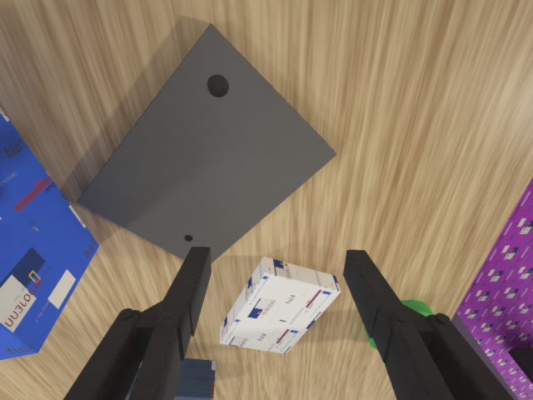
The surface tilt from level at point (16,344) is 1°.
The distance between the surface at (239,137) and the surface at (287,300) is 18.3 centimetres.
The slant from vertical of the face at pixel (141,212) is 90°.
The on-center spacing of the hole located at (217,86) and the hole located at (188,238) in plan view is 13.7 centimetres.
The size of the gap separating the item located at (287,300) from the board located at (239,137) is 3.9 centimetres.
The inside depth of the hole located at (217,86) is 0.8 centimetres.
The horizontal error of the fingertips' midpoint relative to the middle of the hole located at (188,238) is 9.2 centimetres.
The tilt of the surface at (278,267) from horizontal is 90°.
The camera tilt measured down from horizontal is 56°.
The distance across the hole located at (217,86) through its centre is 1.5 centimetres.
